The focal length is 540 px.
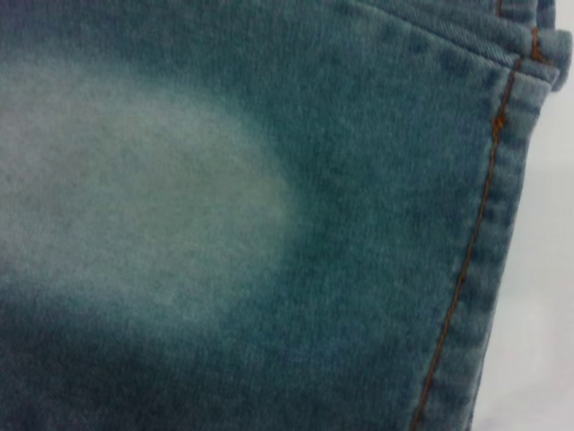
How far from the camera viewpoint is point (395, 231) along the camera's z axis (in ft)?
0.69

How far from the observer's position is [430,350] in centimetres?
19.6

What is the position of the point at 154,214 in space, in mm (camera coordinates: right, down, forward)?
(-54, -1, 212)

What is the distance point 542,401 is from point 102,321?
161 mm

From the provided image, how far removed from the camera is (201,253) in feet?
0.68

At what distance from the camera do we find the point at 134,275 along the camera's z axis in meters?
0.20

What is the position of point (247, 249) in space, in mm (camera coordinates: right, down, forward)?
(-18, 12, 208)

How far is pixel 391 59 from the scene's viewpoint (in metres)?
0.21

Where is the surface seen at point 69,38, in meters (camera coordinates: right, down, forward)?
(-0.091, -0.073, 0.224)

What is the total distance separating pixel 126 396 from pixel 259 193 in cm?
8.8

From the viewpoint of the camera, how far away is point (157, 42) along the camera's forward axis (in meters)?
0.22

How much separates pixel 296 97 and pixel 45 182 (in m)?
0.10

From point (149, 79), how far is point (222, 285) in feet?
0.29

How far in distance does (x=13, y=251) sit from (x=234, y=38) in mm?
119

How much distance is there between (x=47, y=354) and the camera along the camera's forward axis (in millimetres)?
197

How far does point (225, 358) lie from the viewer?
7.76 inches

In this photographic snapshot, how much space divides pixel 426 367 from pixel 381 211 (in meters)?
0.06

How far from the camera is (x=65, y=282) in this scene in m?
0.20
